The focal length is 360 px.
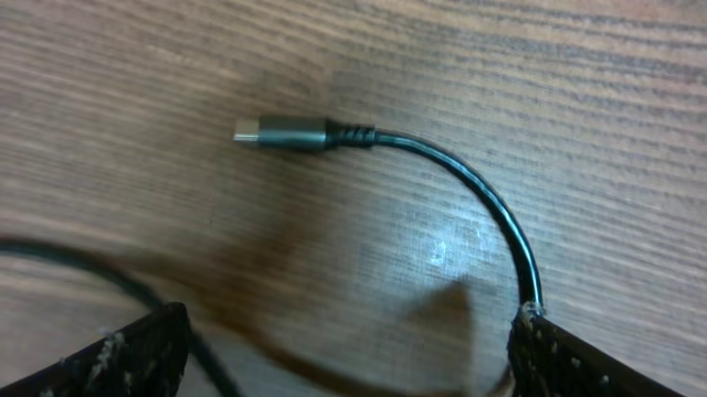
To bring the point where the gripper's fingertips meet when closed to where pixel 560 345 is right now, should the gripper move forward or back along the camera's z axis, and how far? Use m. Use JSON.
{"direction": "back", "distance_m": 0.021}

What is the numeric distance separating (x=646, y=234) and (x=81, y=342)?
0.19 m

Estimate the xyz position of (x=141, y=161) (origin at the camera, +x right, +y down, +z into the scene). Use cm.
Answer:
(-7.1, -1.3, 12.0)

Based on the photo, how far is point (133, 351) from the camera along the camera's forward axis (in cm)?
7.2

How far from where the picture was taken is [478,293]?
4.62 inches

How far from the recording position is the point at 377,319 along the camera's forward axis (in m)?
0.12

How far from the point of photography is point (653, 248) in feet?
0.39

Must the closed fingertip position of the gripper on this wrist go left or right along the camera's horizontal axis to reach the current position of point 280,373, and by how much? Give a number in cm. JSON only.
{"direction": "left", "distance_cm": 2.3}

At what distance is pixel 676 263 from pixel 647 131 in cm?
4.5

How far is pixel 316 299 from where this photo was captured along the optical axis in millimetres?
117

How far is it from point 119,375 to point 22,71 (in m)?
0.12

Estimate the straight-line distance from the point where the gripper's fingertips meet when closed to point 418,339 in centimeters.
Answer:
3.2

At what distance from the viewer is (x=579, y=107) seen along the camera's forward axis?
0.12m

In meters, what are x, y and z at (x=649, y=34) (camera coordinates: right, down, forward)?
(0.103, -0.057, 0.124)

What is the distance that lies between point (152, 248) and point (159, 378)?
48 mm

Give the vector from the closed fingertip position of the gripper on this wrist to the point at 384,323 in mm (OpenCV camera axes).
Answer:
(11, 7, 21)

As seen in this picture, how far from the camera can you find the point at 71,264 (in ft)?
0.38

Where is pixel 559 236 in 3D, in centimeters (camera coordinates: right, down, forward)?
(6.8, 1.2, 11.9)

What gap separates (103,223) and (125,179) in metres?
0.02

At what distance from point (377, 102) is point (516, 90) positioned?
4.8 cm

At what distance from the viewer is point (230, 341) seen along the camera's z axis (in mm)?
116

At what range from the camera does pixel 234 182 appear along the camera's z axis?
119 millimetres
